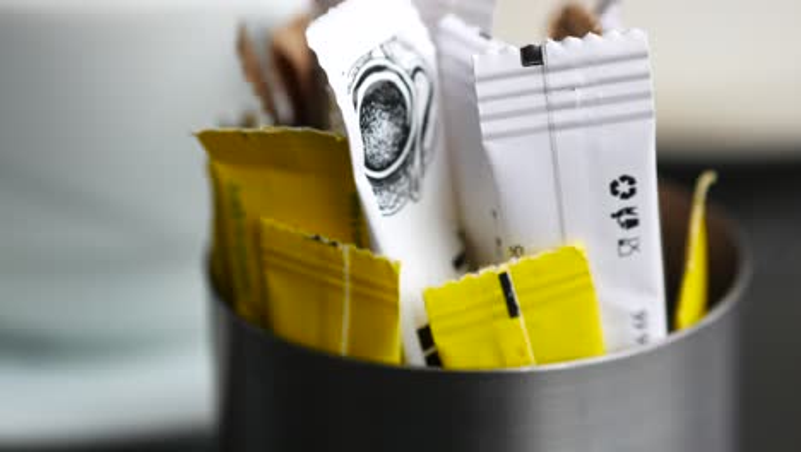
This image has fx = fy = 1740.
1. How wide do my fingers need to spread to hold the yellow sweetener packet at pixel (279, 194)?
~3 centimeters
2. For my lab report, what is the width of the white paper stick packet at pixel (581, 165)?
~2 centimeters
